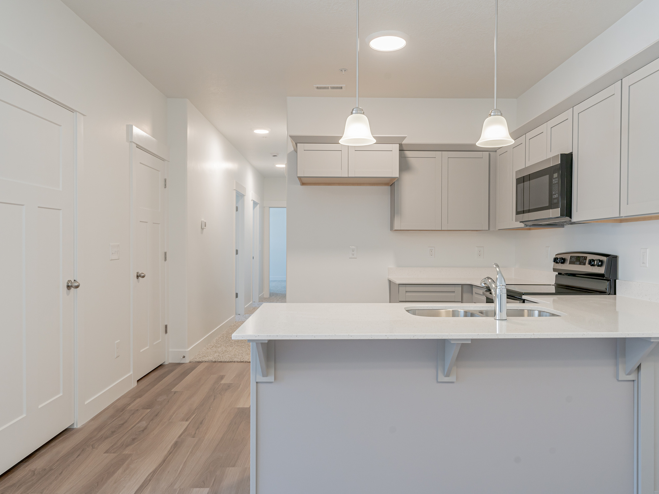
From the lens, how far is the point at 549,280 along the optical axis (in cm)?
362

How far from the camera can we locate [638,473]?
1.78 meters

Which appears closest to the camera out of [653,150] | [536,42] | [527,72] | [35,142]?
[653,150]

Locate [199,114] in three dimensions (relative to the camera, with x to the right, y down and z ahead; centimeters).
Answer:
(-142, -145, 468)

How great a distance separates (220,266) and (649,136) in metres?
4.74

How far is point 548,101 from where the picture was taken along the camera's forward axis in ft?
11.5

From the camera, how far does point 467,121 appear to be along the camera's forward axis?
4.17 m

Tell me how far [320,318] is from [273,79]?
2.59m

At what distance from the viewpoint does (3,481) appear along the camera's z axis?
2.13m

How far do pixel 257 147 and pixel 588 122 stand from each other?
476 cm

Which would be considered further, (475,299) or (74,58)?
(475,299)

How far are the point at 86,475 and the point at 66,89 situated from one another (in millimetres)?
2196

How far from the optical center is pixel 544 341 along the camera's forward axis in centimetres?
180

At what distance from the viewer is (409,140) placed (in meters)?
4.14

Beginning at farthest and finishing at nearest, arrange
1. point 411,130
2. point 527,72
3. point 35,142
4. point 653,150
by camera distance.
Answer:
1. point 411,130
2. point 527,72
3. point 35,142
4. point 653,150

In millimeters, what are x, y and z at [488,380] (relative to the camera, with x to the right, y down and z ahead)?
(691, 581, 1815)

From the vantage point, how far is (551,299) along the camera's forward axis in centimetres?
250

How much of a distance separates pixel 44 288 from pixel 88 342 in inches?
23.0

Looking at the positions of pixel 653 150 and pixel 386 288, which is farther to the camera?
pixel 386 288

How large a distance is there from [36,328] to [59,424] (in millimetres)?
652

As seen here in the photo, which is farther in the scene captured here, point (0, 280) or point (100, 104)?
point (100, 104)

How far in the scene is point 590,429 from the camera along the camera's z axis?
180 centimetres

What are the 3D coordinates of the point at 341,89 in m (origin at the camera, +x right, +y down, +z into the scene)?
(0.12, -1.45, 3.90)
